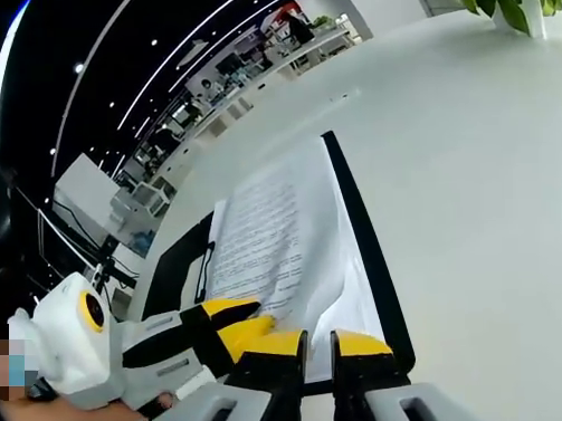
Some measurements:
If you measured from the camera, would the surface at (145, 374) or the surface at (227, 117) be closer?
surface at (145, 374)
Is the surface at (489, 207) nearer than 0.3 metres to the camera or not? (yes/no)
Yes.
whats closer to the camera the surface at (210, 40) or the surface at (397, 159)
surface at (397, 159)
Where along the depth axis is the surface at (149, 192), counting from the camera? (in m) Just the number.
2.97
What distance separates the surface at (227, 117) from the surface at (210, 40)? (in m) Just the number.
3.43
